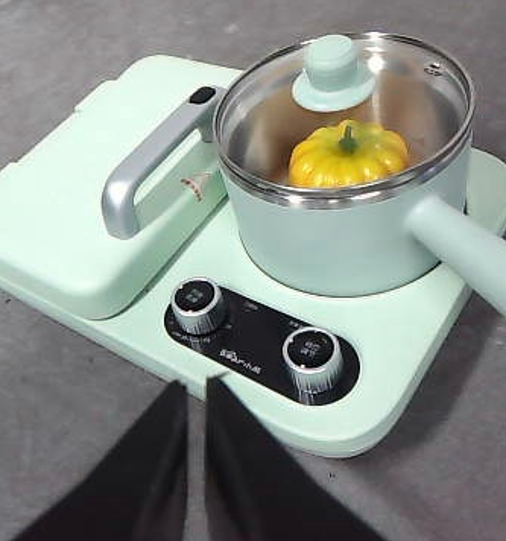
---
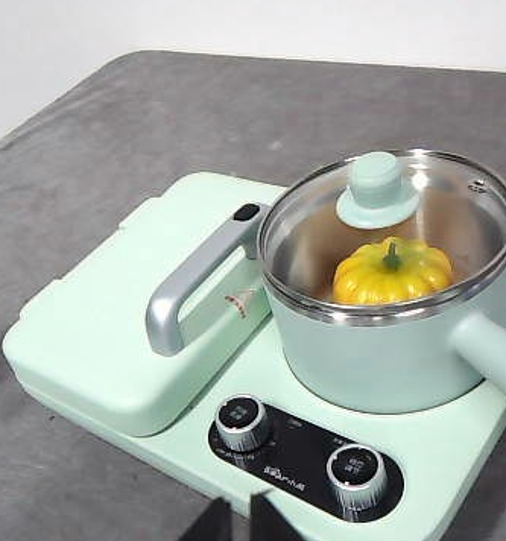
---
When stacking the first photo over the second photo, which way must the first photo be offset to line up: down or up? down
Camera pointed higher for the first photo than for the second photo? no
